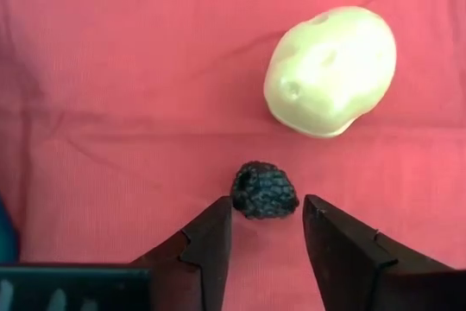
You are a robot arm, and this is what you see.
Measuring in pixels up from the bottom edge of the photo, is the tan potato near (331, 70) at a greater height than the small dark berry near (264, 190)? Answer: yes
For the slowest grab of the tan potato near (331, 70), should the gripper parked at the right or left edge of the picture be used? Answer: left
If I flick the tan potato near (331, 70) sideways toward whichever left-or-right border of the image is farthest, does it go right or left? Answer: left
